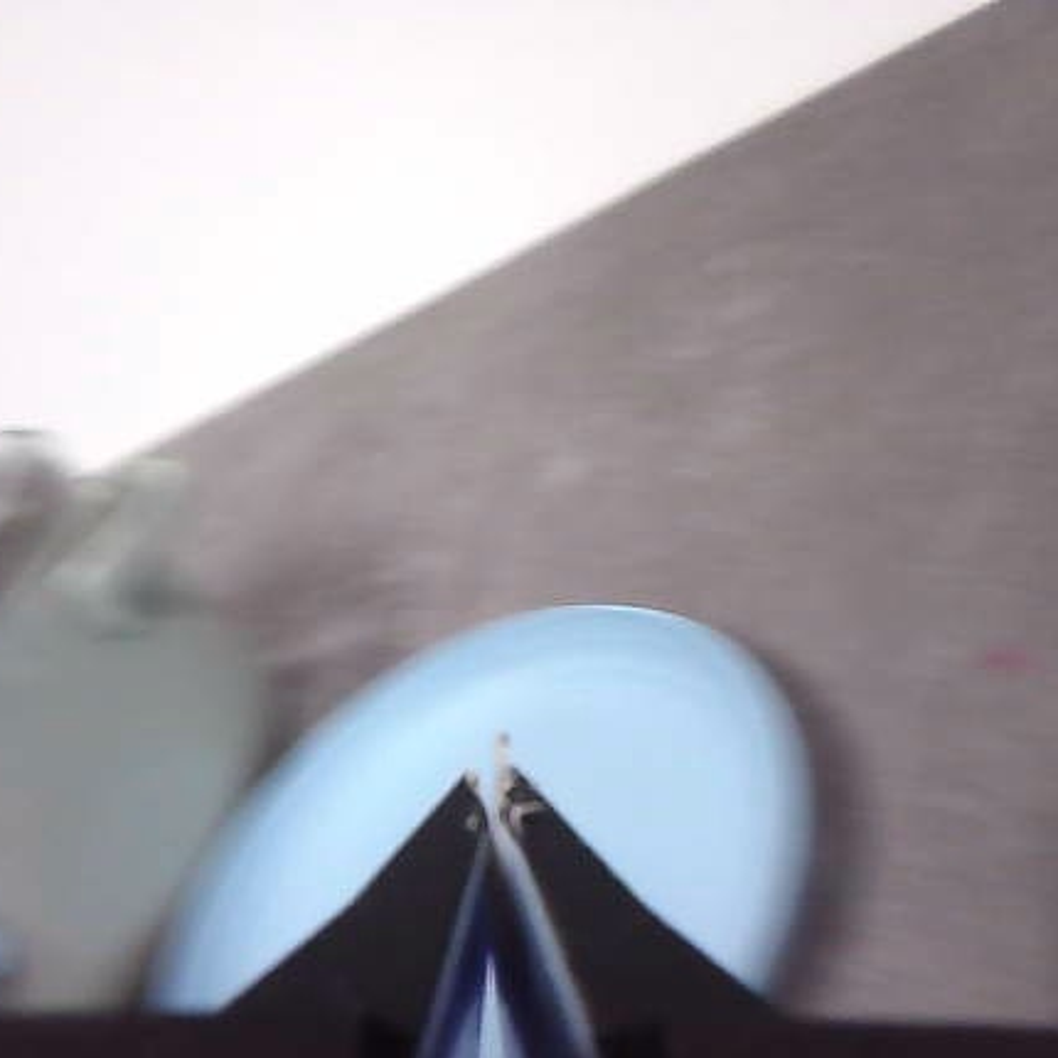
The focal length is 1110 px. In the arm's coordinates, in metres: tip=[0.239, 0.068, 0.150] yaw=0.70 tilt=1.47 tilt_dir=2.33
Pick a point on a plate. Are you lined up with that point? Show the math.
Plate: at (636, 763)
Going straight down, the gripper lands: below the image
Error right in the image: about -0.018 m
Error up in the image: about 0.152 m
Image right, in the arm's axes = (cos(yaw), sin(yaw)) = (cos(0.70), sin(0.70)) = (0.765, 0.644)
Image up, in the arm's axes = (-sin(yaw), cos(yaw)) = (-0.644, 0.765)
Move = error right * image right + error up * image up = -0.018 * (0.765, 0.644) + 0.152 * (-0.644, 0.765) = (-0.112, 0.105) m
Goal = tip + move = (0.239, 0.068) + (-0.112, 0.105) = (0.127, 0.173) m
Length of the move = sqrt((-0.112)^2 + 0.105^2) = 0.154 m
Lined up (within 0.02 m)? 0.154 >= 0.02, so no
